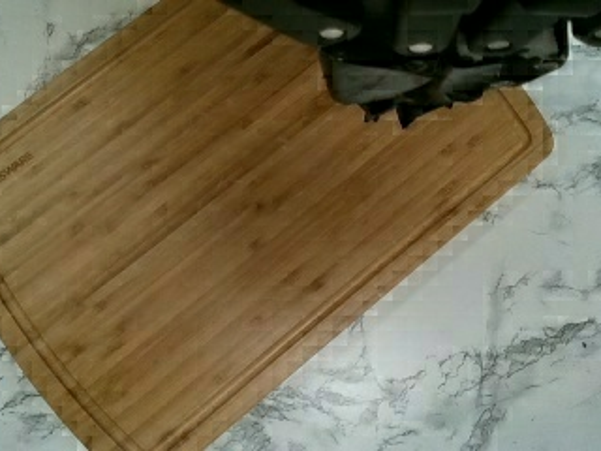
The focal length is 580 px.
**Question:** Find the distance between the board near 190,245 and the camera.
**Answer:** 426 mm

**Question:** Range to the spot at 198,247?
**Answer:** 426 mm

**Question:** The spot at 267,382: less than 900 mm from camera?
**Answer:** yes

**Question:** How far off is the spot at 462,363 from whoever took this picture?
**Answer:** 422 mm

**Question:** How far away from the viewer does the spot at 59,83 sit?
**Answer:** 459 mm

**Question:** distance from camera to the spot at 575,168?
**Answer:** 450 mm

